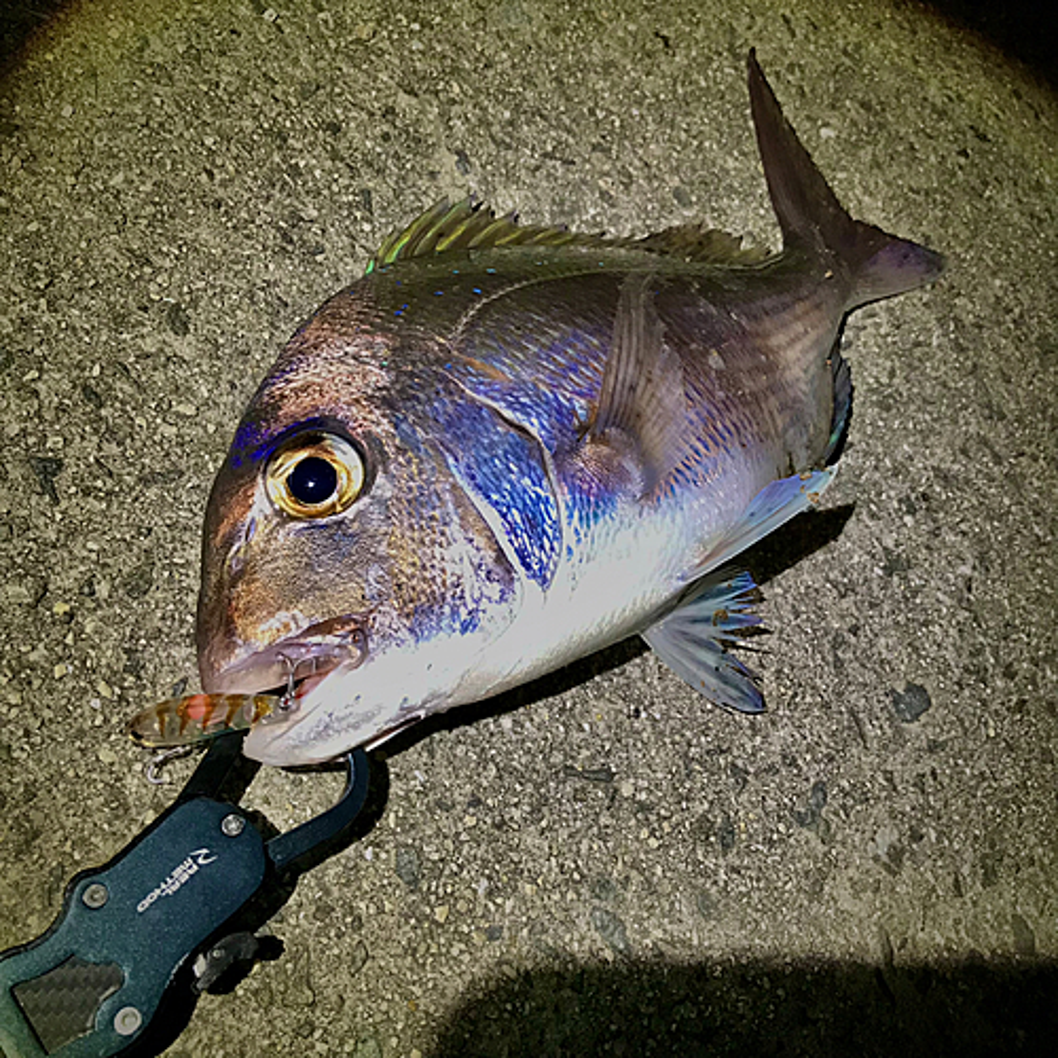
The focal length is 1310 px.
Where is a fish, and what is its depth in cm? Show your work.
Location: (534, 460)
Edges: (204, 657), (896, 238)
Apparent span = sqrt((896 - 204)^2 + (657 - 238)^2) = 809 px
True span ≈ 24.1 cm
Depth = focal length * true span / apparent span = 1310 * 24.1 / 809 = 39.0 cm
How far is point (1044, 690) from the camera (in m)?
0.552
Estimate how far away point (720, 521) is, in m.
0.418
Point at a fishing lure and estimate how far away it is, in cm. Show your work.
Location: (202, 718)
Edges: (130, 733), (286, 701)
Apparent span = sqrt((286 - 130)^2 + (733 - 701)^2) = 159 px
True span ≈ 4.4 cm
Depth = focal length * true span / apparent span = 1310 * 4.4 / 159 = 36.3 cm
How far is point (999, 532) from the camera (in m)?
0.559
